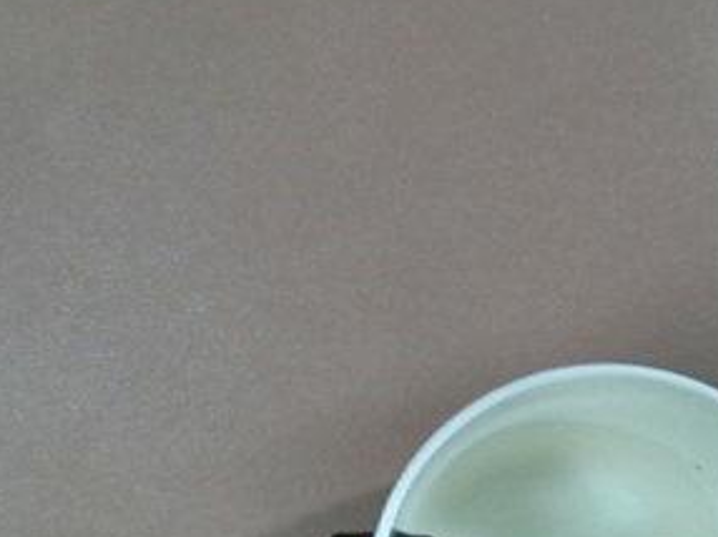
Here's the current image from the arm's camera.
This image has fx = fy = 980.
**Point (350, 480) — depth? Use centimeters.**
22 centimeters

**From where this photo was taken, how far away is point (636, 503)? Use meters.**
0.20 meters

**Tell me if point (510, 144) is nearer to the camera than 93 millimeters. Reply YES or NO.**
NO

